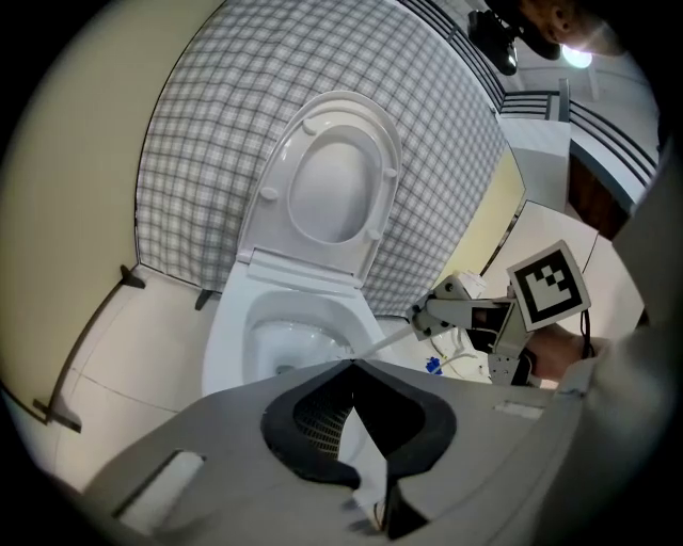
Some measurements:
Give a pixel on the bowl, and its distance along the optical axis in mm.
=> (283, 335), 424mm
